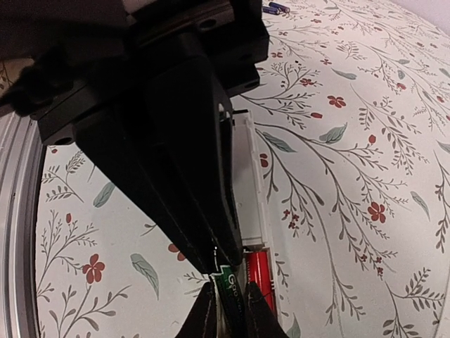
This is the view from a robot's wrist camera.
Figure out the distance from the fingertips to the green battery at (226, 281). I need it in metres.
0.005m.
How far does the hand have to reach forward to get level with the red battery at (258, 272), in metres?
0.010m.
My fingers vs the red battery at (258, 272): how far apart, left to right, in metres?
0.014m right.
